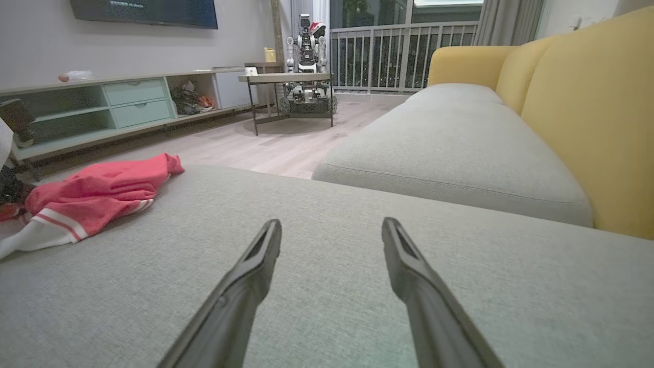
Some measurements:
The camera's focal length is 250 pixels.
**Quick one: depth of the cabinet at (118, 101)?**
I'd estimate 1.60 m.

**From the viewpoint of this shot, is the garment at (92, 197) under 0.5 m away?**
yes

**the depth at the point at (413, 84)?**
Roughly 3.13 m.

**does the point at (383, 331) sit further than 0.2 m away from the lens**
no

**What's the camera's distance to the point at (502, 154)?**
That's 0.52 m.

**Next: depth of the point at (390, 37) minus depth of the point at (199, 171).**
About 2.62 m further away.

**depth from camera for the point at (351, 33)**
Roughly 3.21 m from the viewpoint.

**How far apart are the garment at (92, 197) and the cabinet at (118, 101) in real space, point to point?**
It comes to 1.81 m.

